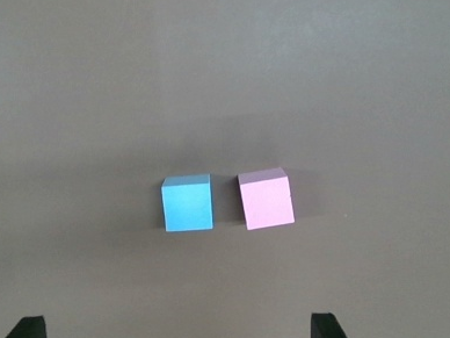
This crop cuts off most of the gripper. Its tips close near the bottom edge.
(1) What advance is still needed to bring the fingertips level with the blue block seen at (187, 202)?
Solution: 40.5 centimetres
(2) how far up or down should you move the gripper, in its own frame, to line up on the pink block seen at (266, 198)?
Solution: 3.6 centimetres down
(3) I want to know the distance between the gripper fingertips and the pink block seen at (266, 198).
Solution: 41.0 centimetres
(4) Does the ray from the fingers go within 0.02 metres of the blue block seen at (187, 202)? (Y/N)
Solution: N
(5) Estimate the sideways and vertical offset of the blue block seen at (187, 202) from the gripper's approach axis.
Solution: 1.3 centimetres left, 4.3 centimetres down
